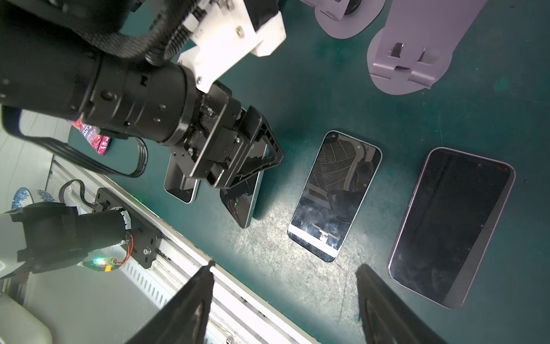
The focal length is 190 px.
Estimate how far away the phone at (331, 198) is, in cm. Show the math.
Actual size ≈ 14.7 cm
Endpoints: (309, 251), (357, 138)
Apparent size = √((357 − 309)² + (251 − 138)²) = 123 px
Distance from the camera = focal length × actual size / apparent size = 190 × 14.7 / 123 = 22.7 cm
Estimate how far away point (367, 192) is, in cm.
23.5
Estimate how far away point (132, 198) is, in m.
0.388
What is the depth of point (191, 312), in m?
0.076
